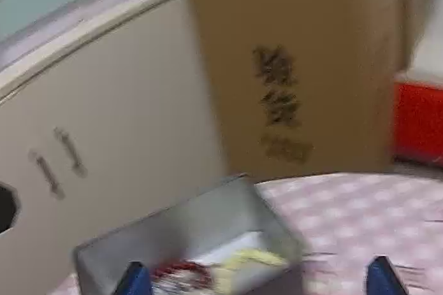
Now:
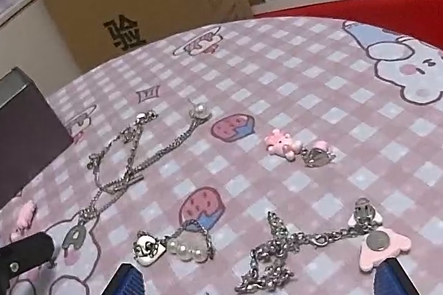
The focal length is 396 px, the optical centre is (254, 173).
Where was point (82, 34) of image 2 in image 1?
[223, 55]
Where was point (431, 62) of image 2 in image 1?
out of view
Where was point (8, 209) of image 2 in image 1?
out of view
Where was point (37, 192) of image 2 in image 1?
out of view
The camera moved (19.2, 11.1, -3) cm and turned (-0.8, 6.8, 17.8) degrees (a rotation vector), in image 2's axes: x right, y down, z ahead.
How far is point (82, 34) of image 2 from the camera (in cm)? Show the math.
Match in image 1: (223, 55)
Lens distortion: too large to triangulate
Depth by eye: about 97.2 cm
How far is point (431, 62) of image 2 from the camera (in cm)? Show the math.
Match in image 1: out of view, so can't triangulate
Depth by eye: about 24.1 cm
